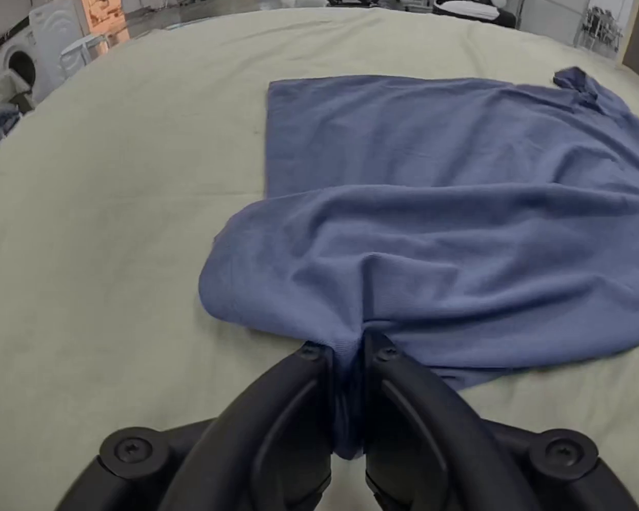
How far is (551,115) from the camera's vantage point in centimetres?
23.7

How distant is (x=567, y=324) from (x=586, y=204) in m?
0.111

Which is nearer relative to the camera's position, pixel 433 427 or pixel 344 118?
pixel 433 427

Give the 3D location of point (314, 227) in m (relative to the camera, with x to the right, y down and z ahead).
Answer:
(-0.003, -0.017, 0.173)

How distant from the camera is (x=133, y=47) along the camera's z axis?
1.752 feet

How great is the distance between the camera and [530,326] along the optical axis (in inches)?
5.36

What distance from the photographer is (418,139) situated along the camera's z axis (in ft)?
0.698

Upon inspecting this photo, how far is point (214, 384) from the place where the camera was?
0.123 m

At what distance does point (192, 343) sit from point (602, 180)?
1.196 feet

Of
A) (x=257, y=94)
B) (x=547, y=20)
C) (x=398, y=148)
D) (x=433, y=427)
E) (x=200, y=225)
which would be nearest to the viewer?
(x=433, y=427)

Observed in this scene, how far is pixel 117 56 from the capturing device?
1.678 feet

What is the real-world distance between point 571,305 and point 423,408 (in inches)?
5.38

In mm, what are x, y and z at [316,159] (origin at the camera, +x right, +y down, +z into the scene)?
(-3, -70, 205)

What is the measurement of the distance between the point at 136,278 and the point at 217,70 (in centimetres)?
32.0

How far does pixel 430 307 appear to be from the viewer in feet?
0.465

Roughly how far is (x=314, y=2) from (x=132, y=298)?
4523mm

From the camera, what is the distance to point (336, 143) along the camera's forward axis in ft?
0.701

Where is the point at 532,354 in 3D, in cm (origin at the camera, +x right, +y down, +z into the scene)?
(11.3, 5.9, 12.6)

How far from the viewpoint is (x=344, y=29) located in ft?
1.425

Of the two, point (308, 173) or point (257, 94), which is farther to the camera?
point (257, 94)

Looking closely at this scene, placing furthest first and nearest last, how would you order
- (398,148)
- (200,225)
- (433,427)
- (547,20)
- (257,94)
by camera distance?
1. (547,20)
2. (257,94)
3. (398,148)
4. (200,225)
5. (433,427)

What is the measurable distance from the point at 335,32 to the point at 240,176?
1.377ft

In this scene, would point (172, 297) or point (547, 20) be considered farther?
point (547, 20)
